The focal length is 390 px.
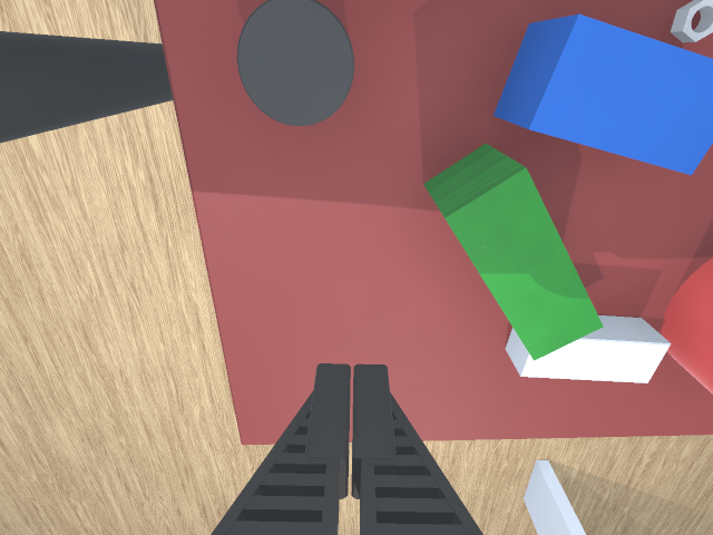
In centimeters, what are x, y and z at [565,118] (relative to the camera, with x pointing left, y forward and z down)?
(-9.0, 16.9, -6.4)

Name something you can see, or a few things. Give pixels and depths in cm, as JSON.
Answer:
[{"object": "cylinder", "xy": [295, 60], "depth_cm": 16.2}, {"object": "block", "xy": [515, 249], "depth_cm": 18.8}, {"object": "nut", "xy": [685, 20], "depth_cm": 18.6}]

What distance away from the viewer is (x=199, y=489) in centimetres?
143.0

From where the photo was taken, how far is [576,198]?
235 millimetres

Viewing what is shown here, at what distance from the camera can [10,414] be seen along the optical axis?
4.028 feet

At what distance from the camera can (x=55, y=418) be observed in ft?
4.075

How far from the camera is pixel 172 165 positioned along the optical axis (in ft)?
2.905

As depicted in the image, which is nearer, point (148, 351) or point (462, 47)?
point (462, 47)

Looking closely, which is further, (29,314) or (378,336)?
(29,314)

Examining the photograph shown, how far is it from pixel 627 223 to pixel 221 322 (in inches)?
10.60

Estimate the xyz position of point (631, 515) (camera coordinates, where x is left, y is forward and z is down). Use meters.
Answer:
(-1.103, 1.584, 0.996)

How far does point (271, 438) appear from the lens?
32.5 cm

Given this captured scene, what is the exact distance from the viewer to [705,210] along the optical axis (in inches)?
9.48

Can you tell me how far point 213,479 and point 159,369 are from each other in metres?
0.522

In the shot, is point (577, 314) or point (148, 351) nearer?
point (577, 314)

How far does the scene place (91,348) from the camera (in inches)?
44.00

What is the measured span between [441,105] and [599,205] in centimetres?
11.6

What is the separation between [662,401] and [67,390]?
4.730 ft
